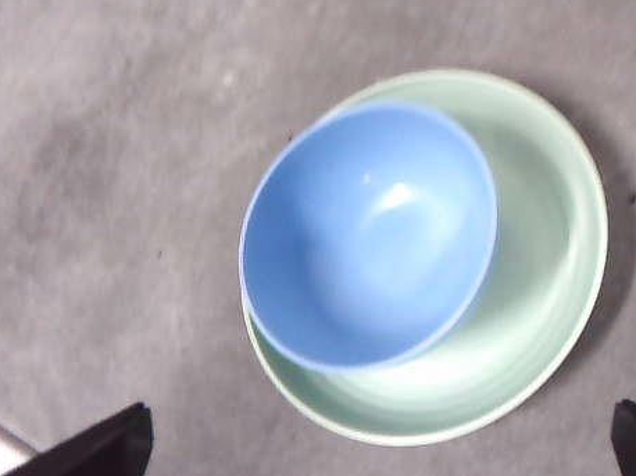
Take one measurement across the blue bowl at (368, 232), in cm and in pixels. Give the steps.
Real size ≈ 13.1 cm
Edges: (367, 103), (367, 367)
Apparent size = 367 - 103 = 264 px
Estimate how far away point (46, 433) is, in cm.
42.4
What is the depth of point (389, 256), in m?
0.345
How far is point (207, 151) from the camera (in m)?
0.432
